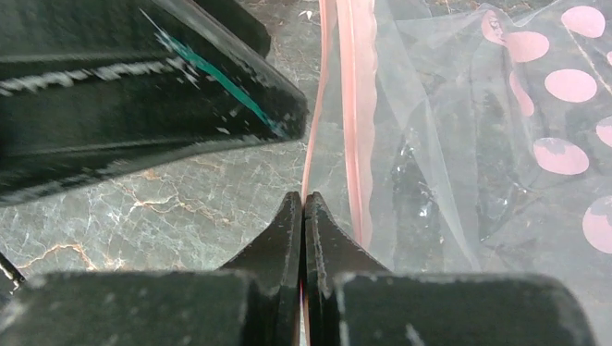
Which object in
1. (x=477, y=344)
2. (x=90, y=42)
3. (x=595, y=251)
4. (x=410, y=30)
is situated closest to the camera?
(x=477, y=344)

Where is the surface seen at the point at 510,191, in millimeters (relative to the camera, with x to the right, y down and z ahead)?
(140, 12, 271)

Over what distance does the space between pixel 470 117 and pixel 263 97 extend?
23.3 centimetres

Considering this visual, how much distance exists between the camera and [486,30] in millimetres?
305

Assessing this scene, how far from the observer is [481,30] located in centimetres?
30.7

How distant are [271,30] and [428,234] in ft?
0.725

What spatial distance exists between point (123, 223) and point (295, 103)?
11.39 inches

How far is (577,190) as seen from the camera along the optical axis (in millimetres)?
264

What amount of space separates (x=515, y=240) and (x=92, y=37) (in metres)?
0.269

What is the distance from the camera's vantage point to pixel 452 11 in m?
0.318

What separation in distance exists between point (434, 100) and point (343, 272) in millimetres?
252

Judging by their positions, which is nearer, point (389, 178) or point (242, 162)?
point (389, 178)

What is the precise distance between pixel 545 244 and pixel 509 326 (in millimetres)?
270

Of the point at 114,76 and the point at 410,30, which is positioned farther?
the point at 410,30

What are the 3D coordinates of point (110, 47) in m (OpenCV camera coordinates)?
(-0.040, -0.026, 0.081)

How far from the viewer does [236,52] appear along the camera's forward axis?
0.293ft

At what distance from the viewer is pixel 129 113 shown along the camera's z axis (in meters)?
0.091

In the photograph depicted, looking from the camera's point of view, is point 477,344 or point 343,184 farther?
point 343,184

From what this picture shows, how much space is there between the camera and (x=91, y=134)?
0.091 m

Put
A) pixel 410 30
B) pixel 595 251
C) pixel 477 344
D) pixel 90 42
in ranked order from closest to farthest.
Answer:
pixel 477 344 < pixel 90 42 < pixel 595 251 < pixel 410 30

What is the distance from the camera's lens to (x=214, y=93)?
9.4 centimetres

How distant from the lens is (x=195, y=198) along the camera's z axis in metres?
0.330

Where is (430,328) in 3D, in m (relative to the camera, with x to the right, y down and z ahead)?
(0.010, 0.012, 0.032)
